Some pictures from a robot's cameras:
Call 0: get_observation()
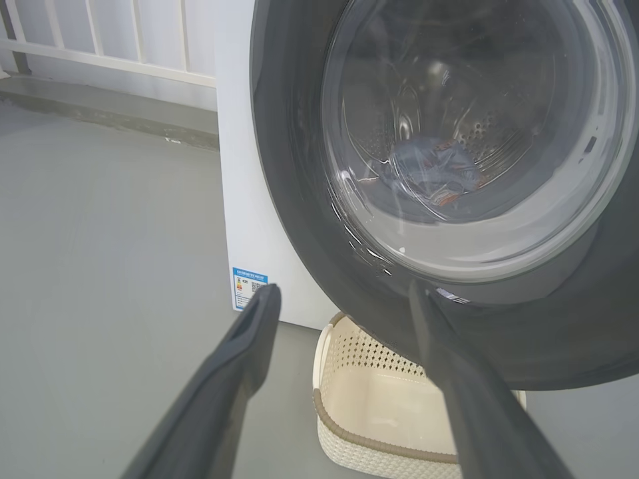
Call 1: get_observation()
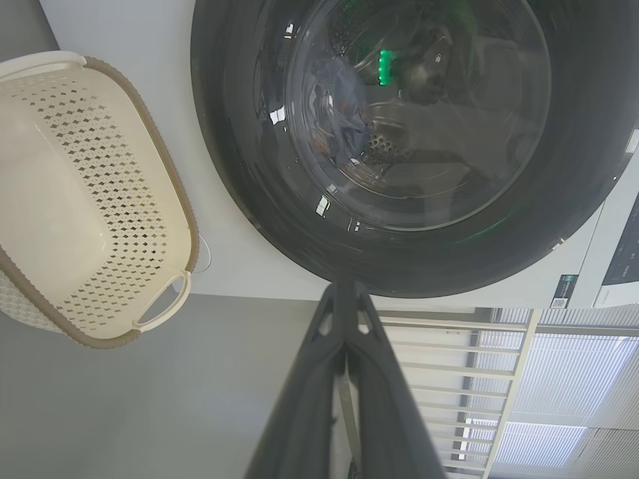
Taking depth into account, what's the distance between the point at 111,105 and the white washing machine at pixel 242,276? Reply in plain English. It's about 29.4 cm.
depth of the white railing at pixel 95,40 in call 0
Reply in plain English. Roughly 115.0 cm.
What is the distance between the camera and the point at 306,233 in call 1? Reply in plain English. Its depth is about 42.1 cm.
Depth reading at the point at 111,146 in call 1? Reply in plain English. Somewhere near 43.4 cm.
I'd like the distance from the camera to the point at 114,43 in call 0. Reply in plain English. It's roughly 114.5 cm from the lens.
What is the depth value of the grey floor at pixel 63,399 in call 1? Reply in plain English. 44.3 cm.
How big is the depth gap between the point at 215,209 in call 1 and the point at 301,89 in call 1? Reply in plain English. 8.5 cm more distance.
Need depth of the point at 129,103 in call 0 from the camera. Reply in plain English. 121.7 cm or so.
